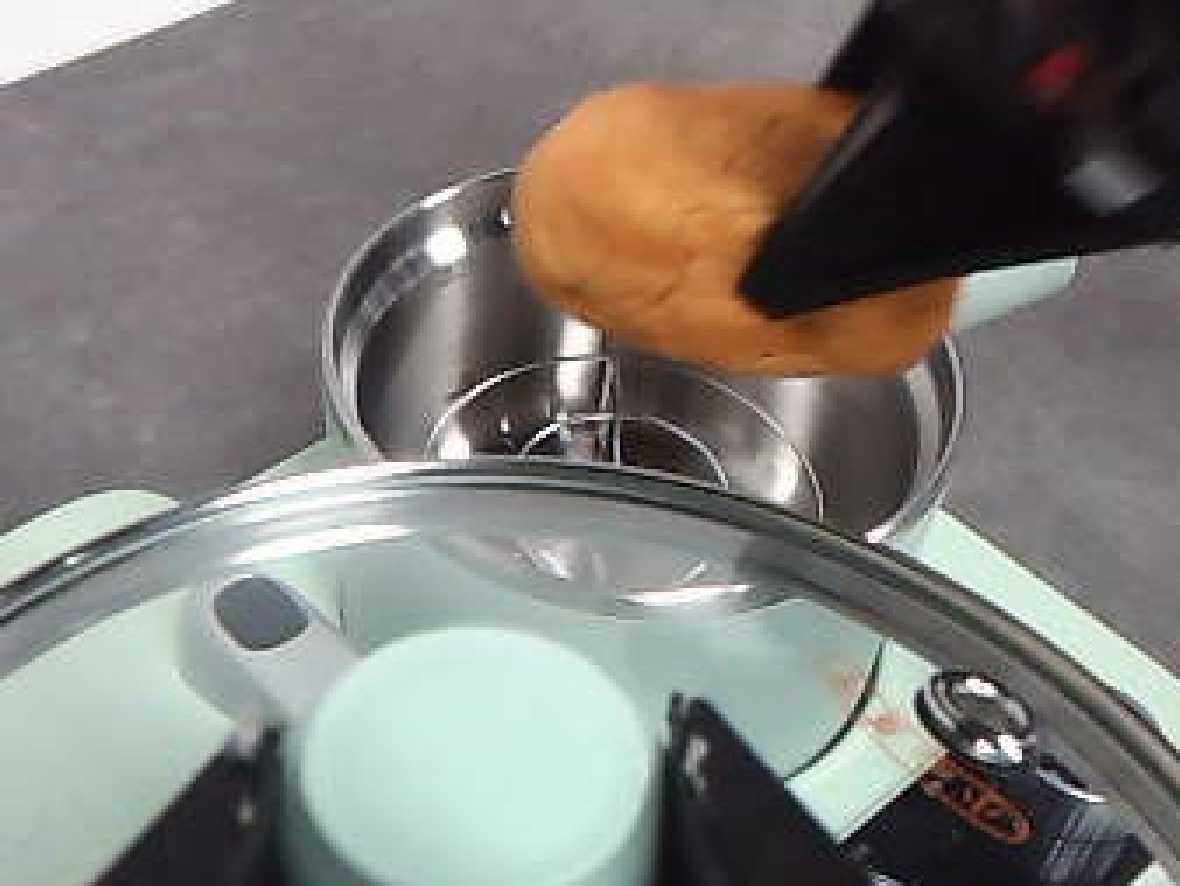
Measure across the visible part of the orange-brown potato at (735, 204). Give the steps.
Physical span ≈ 6.4 cm
Edge pixels: (735, 82), (735, 369)
Span in pixels = 369 - 82 = 287 px
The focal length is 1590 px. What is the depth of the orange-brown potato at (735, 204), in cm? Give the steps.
Distance from the camera = focal length × physical span / span in pixels = 1590 × 6.4 / 287 = 35.5 cm
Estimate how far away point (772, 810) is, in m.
0.100
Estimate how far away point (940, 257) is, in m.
0.311
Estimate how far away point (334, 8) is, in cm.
78.0
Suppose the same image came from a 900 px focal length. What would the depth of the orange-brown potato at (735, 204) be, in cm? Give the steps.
Distance from the camera = focal length × physical span / span in pixels = 900 × 6.4 / 287 = 20.1 cm
